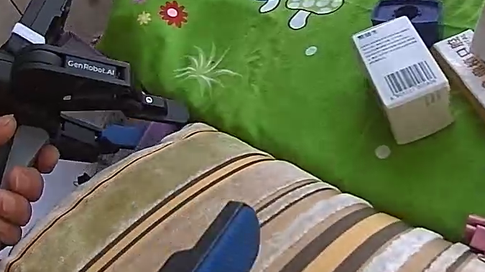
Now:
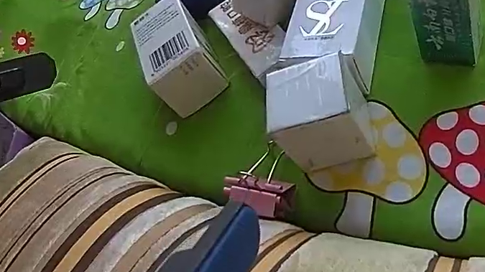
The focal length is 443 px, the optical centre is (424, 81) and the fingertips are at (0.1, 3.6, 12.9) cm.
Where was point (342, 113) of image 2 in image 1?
out of view
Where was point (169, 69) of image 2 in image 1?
[413, 97]
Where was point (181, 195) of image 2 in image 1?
[412, 225]
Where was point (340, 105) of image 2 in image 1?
out of view
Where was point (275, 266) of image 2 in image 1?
out of view
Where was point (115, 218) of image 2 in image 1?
[358, 242]
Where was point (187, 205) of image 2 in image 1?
[428, 238]
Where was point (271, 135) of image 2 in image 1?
out of view
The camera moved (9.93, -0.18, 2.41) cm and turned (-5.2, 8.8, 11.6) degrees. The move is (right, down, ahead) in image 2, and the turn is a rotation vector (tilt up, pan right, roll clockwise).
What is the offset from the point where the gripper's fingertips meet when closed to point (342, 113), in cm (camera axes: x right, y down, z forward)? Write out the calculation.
Same point in image 1: out of view, so can't triangulate
Estimated depth ≈ 18.3 cm
Right of the camera = (x − centre x) × depth / focal length = (342 − 424) × 18.3 / 443 = -3.4 cm
Down from the camera = (y − centre y) × depth / focal length = (113 − 81) × 18.3 / 443 = 1.3 cm
From the fingertips = (right, down, depth) − fingertips = (-3.4, 1.3, 18.3) − (0.1, 3.6, 12.9) = (-3.5, -2.3, 5.4) cm
Is that point where the fingertips would close? no
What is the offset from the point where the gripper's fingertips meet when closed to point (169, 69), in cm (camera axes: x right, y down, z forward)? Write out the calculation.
Same point in image 1: (413, 97)
Lens distortion: too large to triangulate
Estimated depth ≈ 21.7 cm
Right of the camera ≈ -14.2 cm
Down from the camera ≈ -0.7 cm
From the fingertips = (right, down, depth) − fingertips = (-14.2, -0.7, 21.7) − (0.1, 3.6, 12.9) = (-14.3, -4.3, 8.8) cm
Is that point where the fingertips would close? no
